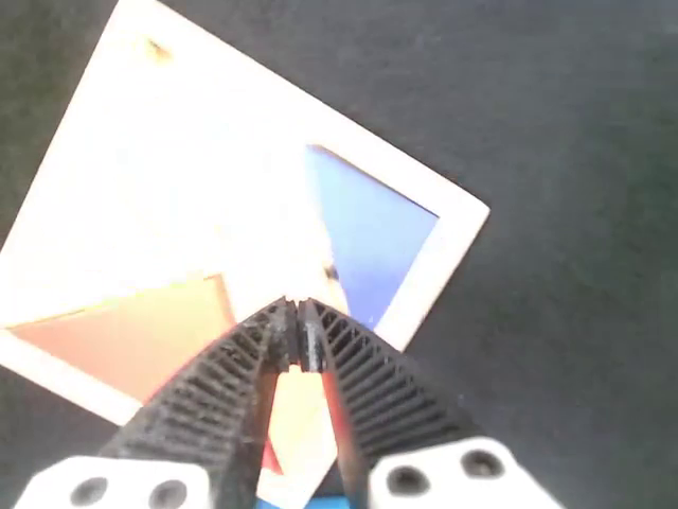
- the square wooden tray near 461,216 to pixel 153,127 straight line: 0.099 m
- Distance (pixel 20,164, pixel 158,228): 0.046 m
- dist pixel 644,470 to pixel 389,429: 0.144 m
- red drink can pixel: not in this picture
